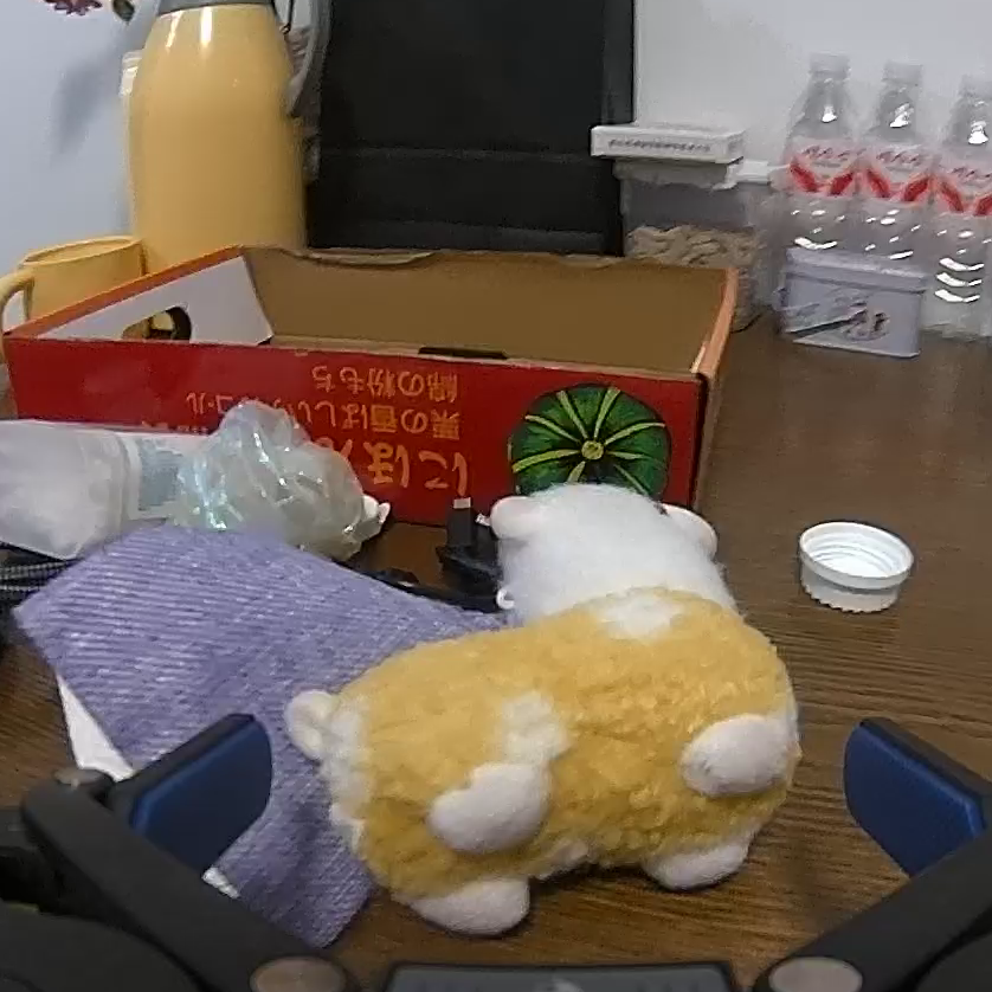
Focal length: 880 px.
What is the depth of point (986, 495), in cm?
39.5
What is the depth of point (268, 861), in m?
0.171
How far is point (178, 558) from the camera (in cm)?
18.8
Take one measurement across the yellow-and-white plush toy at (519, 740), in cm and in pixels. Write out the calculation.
Physical size ≈ 9.7 cm
Edge pixels: (340, 838), (744, 618)
Apparent size = √((744 - 340)² + (838 - 618)²) = 460 px
